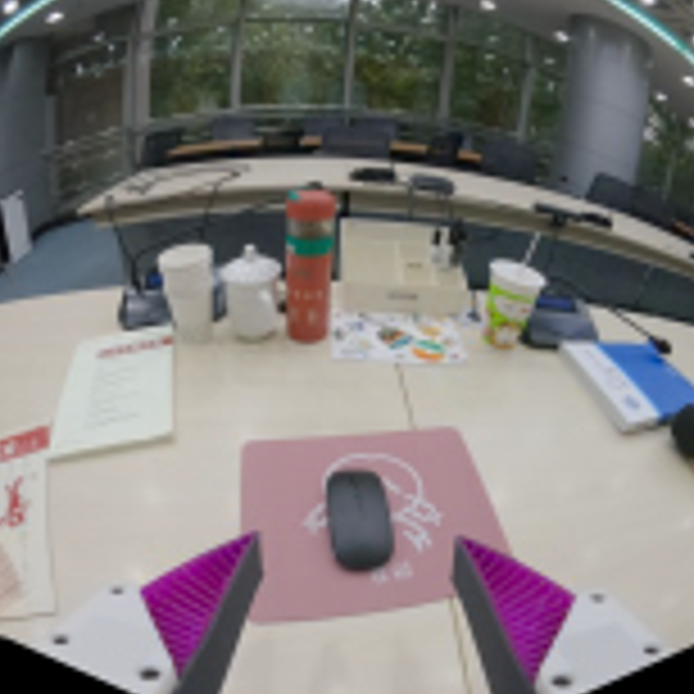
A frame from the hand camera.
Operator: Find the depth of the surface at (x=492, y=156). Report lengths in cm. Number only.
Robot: 301.9
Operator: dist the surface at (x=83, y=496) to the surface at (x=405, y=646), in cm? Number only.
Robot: 36.8
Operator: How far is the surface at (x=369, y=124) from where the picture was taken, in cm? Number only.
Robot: 438.2
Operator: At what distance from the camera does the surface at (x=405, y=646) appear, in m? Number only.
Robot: 0.257
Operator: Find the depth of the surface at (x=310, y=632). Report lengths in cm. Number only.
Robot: 26.5
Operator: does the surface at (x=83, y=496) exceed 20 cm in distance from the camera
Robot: Yes
